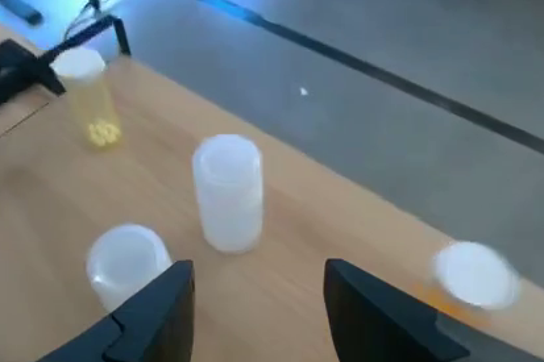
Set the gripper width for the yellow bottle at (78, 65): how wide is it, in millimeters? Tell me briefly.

From the image, the width of the yellow bottle at (78, 65) is estimated at 25 mm.

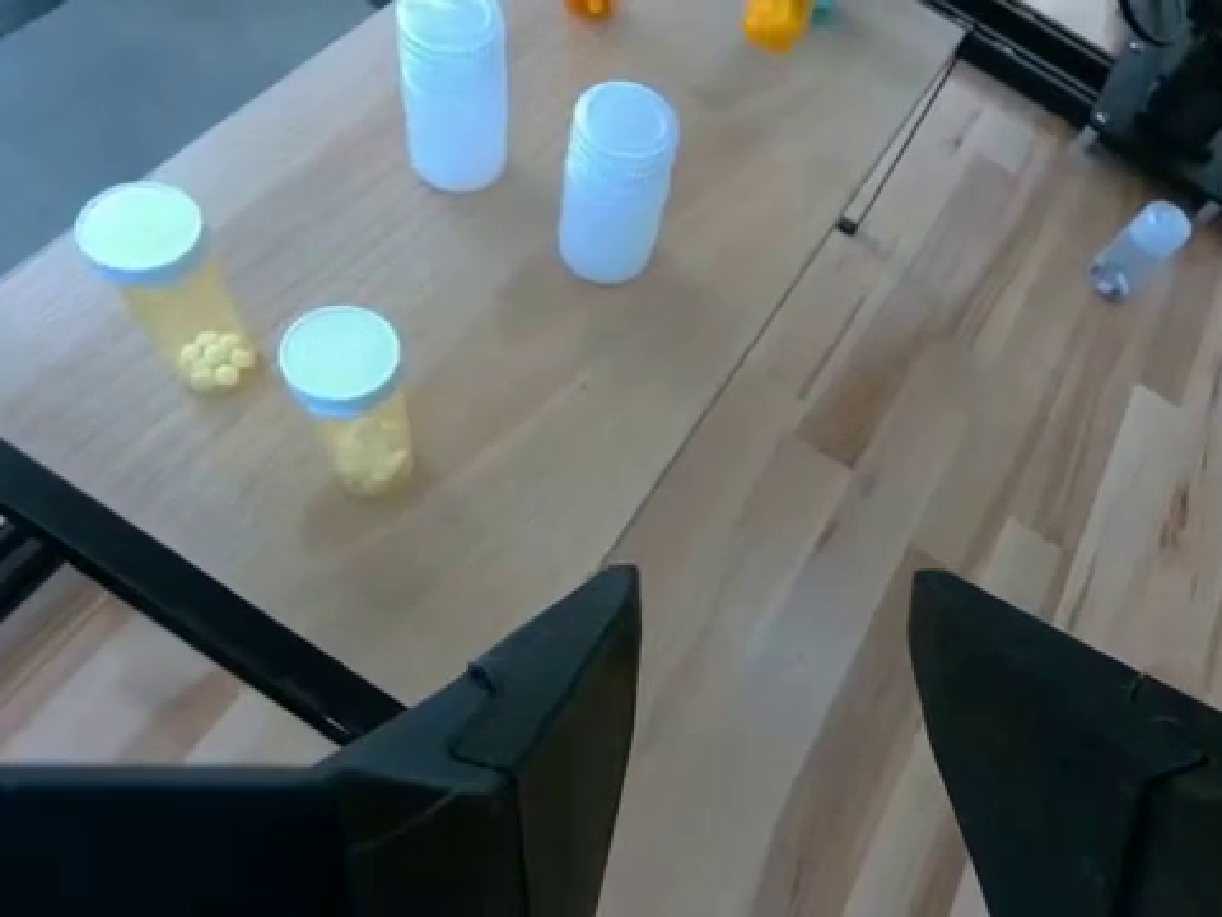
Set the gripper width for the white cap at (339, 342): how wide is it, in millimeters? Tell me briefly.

From the image, the width of the white cap at (339, 342) is estimated at 26 mm.

